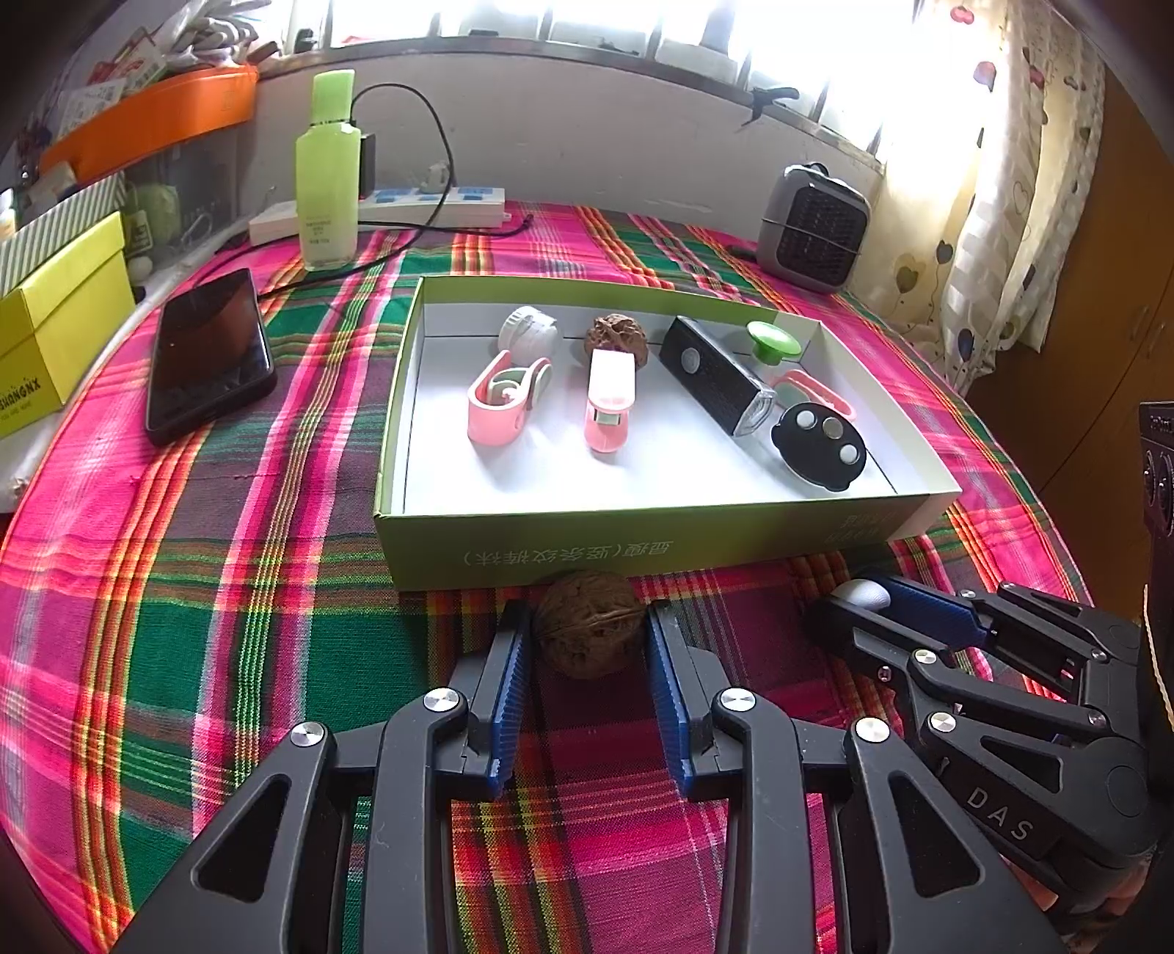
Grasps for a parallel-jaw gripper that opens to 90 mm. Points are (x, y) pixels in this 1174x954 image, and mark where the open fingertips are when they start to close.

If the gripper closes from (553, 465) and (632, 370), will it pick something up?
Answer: Yes

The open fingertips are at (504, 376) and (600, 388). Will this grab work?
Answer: No

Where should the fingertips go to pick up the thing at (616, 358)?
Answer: [[556, 407], [649, 421]]

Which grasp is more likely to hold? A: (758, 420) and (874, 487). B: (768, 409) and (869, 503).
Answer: B

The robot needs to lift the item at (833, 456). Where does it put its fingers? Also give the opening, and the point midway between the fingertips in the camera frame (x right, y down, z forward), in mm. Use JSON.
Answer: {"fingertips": [[765, 409], [868, 506]], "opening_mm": 71, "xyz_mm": [112, -21, 199]}

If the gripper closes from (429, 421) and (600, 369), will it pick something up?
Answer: No

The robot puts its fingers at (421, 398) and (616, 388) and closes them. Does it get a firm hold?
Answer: No

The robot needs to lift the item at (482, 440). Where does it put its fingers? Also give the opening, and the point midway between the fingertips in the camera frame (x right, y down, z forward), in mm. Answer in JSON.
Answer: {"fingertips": [[462, 398], [553, 416]], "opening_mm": 39, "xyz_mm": [-33, -38, 182]}

